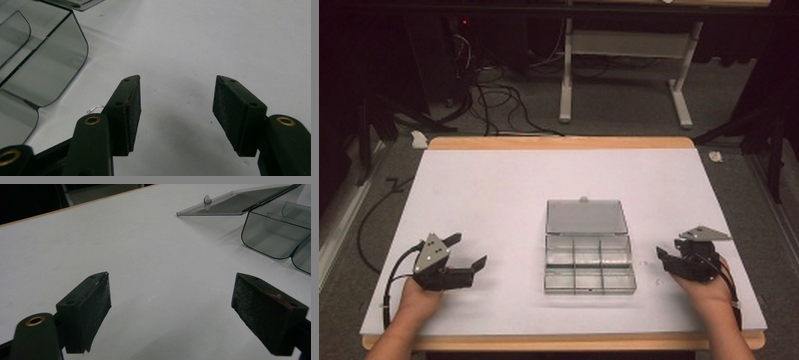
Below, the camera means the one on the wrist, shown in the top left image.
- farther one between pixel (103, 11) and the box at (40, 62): pixel (103, 11)
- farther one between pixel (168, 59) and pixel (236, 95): pixel (168, 59)
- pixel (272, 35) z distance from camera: 0.167 m
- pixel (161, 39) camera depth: 0.165 m
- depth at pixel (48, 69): 0.150 m
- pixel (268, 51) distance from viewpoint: 0.158 m
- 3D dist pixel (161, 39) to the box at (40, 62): 0.105 m
